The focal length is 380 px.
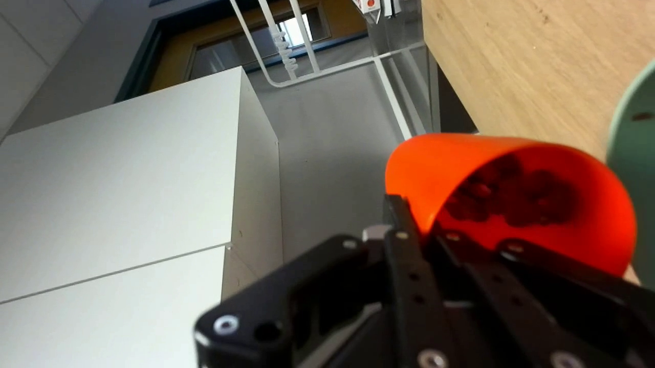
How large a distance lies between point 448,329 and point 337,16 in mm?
2193

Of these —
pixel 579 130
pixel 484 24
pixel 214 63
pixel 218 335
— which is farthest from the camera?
pixel 214 63

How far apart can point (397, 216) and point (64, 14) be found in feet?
9.244

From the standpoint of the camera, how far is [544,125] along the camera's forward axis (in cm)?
38.7

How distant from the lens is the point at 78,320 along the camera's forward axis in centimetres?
70.3

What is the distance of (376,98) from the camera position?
58.96 inches

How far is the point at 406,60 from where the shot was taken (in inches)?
44.18

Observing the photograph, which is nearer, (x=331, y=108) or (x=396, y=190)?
(x=396, y=190)

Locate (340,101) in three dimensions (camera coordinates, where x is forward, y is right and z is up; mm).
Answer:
(1546, 40, 343)

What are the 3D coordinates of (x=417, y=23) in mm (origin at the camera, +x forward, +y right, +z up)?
(852, 196, 366)

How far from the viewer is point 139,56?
207.3 centimetres

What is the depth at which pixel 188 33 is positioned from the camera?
2445mm

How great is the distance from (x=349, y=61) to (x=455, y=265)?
5.666 ft

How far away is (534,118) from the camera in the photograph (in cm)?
40.3

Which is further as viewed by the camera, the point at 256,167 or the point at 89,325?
the point at 256,167

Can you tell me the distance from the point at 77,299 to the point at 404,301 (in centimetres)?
85.4

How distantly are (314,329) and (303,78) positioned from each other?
1685mm

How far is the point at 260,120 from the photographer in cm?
127.9

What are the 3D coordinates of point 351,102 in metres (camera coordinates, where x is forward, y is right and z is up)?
(1.523, 0.083, 0.334)

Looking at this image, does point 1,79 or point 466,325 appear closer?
point 466,325

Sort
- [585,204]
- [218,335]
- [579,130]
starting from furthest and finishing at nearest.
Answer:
[579,130] → [585,204] → [218,335]

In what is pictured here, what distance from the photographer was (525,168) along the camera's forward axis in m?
0.186

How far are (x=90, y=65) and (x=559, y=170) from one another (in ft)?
8.090
